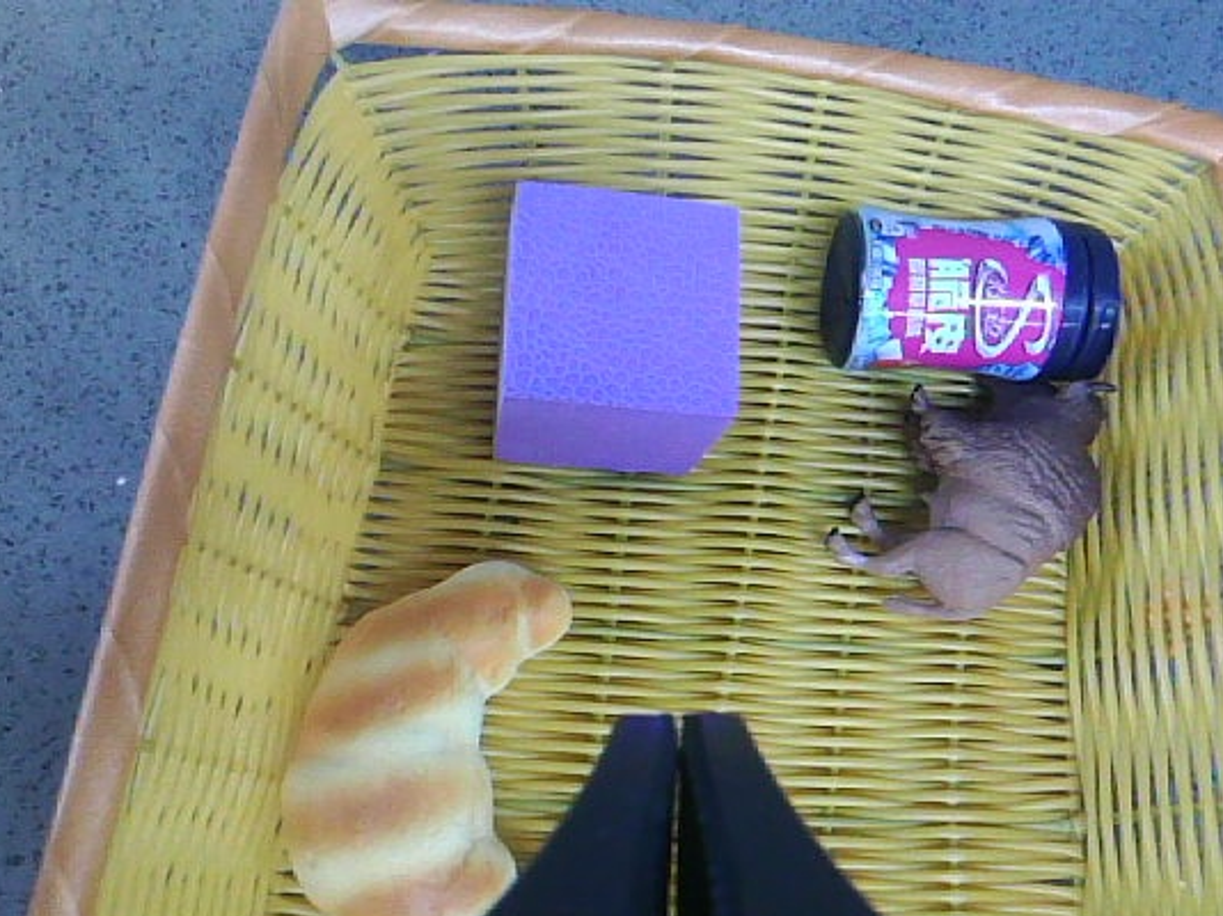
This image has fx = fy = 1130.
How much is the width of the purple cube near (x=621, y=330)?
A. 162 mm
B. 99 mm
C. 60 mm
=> C
